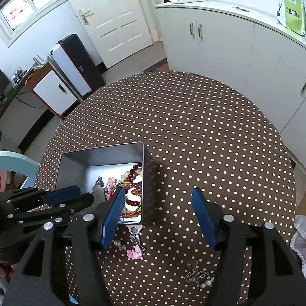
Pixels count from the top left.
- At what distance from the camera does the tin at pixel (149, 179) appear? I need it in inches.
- approx. 6.8 inches
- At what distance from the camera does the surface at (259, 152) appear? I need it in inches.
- approx. 7.4 inches
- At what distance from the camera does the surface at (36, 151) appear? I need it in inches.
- approx. 57.0 inches
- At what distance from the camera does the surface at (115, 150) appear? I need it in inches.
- approx. 7.7 inches
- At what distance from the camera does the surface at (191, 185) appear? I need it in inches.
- approx. 7.9 inches
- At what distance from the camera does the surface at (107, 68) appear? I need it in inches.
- approx. 67.9 inches
